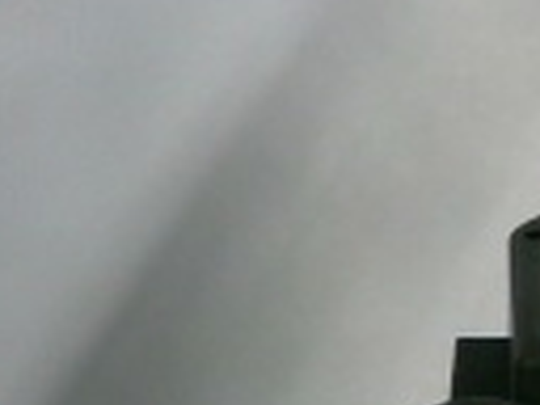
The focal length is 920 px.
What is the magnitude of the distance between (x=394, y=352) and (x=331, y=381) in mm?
17

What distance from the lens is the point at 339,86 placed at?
0.248 meters

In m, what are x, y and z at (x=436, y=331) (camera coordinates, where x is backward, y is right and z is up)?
(-0.231, 0.042, -0.033)

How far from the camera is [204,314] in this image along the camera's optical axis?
0.231 metres

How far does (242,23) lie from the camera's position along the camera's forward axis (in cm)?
25.2

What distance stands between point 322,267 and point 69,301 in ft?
0.194

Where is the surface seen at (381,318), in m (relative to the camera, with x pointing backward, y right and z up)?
(-0.232, 0.028, -0.029)

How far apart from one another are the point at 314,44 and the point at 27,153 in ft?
0.248

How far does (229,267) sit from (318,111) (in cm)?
4.7

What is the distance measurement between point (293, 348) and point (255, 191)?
0.041m

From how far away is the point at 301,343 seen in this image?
0.752 feet

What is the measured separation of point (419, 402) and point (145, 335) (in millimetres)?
68

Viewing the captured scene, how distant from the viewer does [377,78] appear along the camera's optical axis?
24.9cm

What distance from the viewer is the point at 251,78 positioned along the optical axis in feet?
0.813

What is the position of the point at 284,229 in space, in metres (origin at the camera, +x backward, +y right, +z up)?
(-0.237, 0.005, -0.007)

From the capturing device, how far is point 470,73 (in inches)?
9.87

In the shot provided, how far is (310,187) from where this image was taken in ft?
0.788

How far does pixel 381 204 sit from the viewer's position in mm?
240
